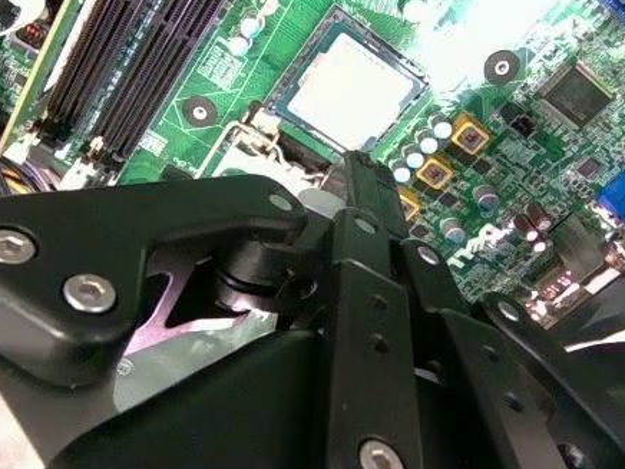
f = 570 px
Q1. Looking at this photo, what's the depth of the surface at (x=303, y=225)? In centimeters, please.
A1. 11.6

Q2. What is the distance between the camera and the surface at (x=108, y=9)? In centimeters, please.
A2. 17.6

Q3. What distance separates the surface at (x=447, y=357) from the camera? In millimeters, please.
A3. 95

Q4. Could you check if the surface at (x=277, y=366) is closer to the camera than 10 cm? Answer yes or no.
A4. Yes.

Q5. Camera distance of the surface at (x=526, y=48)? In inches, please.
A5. 7.4

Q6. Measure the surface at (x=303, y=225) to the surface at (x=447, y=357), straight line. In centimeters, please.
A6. 4.0

